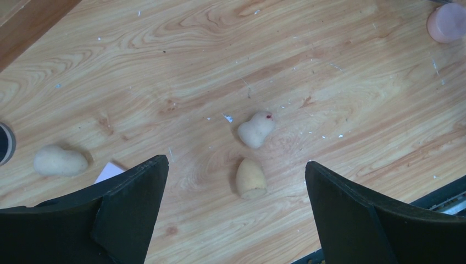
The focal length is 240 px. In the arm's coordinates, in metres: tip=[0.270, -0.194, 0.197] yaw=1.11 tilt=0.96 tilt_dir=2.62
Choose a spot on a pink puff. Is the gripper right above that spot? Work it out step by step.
Pink puff: at (448, 22)
Where the gripper would land: (226, 158)
Error right in the picture ≈ 0.324 m
Error up in the picture ≈ 0.207 m
Picture right, in the arm's axes = (cos(yaw), sin(yaw)) = (cos(1.11), sin(1.11)) = (0.445, 0.896)
Picture up, in the arm's axes = (-sin(yaw), cos(yaw)) = (-0.896, 0.445)
Move = error right × picture right + error up × picture up = 0.324 × (0.445, 0.896) + 0.207 × (-0.896, 0.445) = (-0.041, 0.382) m
New position = tip + move = (0.270, -0.194) + (-0.041, 0.382) = (0.229, 0.188) m
Distance to move = √((-0.041)² + 0.382²) = 0.384 m
Lined up (within 0.02 m)? 0.384 ≥ 0.02, so no
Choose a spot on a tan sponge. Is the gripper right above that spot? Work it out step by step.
Tan sponge: at (251, 177)
Where the gripper would land: (226, 158)
Error right in the picture ≈ 0.031 m
Error up in the picture ≈ -0.024 m
Picture right, in the arm's axes = (cos(yaw), sin(yaw)) = (cos(1.11), sin(1.11)) = (0.445, 0.896)
Picture up, in the arm's axes = (-sin(yaw), cos(yaw)) = (-0.896, 0.445)
Move = error right × picture right + error up × picture up = 0.031 × (0.445, 0.896) + (-0.024) × (-0.896, 0.445) = (0.035, 0.017) m
New position = tip + move = (0.270, -0.194) + (0.035, 0.017) = (0.305, -0.177) m
Distance to move = √(0.035² + 0.017²) = 0.039 m
Lined up (within 0.02 m)? 0.039 ≥ 0.02, so no
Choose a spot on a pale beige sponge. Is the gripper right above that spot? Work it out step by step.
Pale beige sponge: at (255, 130)
Where the gripper would land: (226, 158)
Error right in the picture ≈ 0.035 m
Error up in the picture ≈ 0.037 m
Picture right, in the arm's axes = (cos(yaw), sin(yaw)) = (cos(1.11), sin(1.11)) = (0.445, 0.896)
Picture up, in the arm's axes = (-sin(yaw), cos(yaw)) = (-0.896, 0.445)
Move = error right × picture right + error up × picture up = 0.035 × (0.445, 0.896) + 0.037 × (-0.896, 0.445) = (-0.018, 0.048) m
New position = tip + move = (0.270, -0.194) + (-0.018, 0.048) = (0.252, -0.146) m
Distance to move = √((-0.018)² + 0.048²) = 0.051 m
Lined up (within 0.02 m)? 0.051 ≥ 0.02, so no
